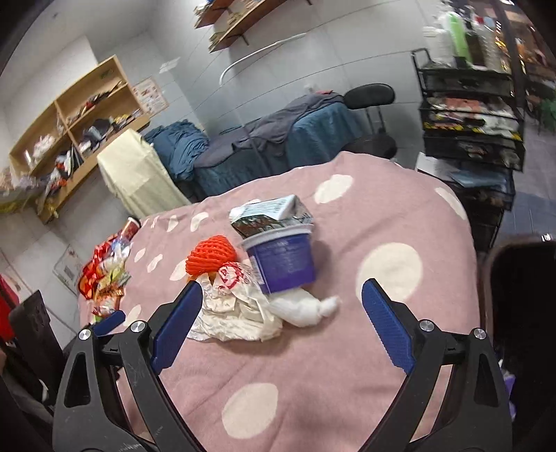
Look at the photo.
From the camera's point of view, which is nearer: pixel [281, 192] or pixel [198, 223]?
Pixel [281, 192].
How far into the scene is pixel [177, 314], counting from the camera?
7.9cm.
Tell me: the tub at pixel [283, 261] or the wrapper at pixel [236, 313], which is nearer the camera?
The tub.
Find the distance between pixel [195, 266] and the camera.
28.5cm.
